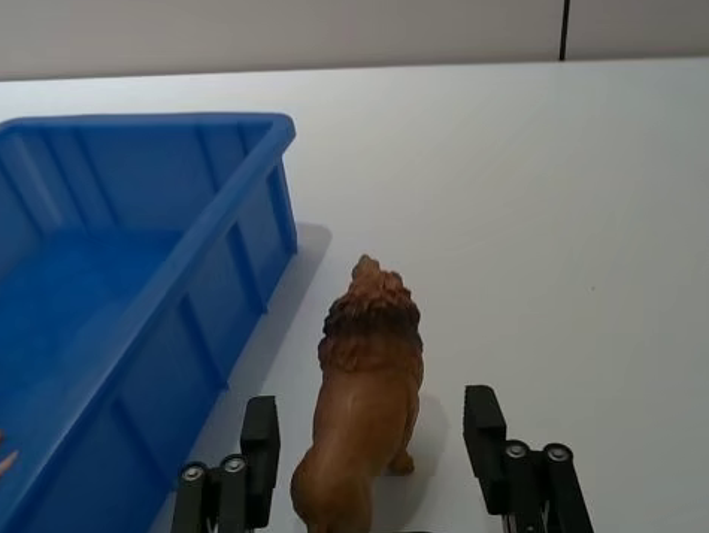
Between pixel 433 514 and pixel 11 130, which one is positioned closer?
pixel 433 514

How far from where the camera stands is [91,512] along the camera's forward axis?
0.17m

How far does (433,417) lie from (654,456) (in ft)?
0.26

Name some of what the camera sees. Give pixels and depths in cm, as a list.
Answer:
- box (200,224): 22.1 cm
- brown doll (369,329): 17.8 cm
- table (626,202): 32.2 cm

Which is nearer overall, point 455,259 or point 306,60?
point 455,259

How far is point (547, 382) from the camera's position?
0.770ft

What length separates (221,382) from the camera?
245 mm

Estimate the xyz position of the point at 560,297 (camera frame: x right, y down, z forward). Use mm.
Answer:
(95, 14, 272)

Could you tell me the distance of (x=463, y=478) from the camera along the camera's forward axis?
8.16 inches

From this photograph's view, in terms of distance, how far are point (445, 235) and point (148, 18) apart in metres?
0.40

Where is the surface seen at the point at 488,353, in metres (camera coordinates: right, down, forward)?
(0.057, 0.037, 0.251)

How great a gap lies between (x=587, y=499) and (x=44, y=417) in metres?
0.21

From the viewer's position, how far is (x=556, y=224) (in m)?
0.32

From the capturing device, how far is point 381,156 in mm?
396

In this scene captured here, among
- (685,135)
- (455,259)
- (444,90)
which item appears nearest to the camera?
(455,259)

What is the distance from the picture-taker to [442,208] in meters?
0.34

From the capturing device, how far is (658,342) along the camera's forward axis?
0.800ft

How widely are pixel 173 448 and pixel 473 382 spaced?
0.390ft
